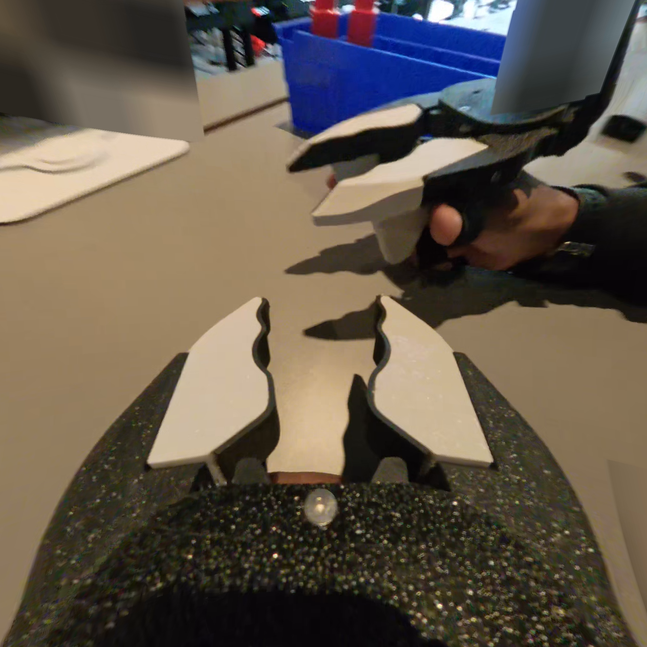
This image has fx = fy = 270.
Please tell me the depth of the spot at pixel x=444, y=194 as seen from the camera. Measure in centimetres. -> 13.8 cm
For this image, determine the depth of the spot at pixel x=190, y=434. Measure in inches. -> 2.6 in
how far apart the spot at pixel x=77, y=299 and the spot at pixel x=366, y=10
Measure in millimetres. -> 458 mm
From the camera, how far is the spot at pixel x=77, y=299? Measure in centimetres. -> 21.2 cm
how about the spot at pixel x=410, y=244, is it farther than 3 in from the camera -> yes
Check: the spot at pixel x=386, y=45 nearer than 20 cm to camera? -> no
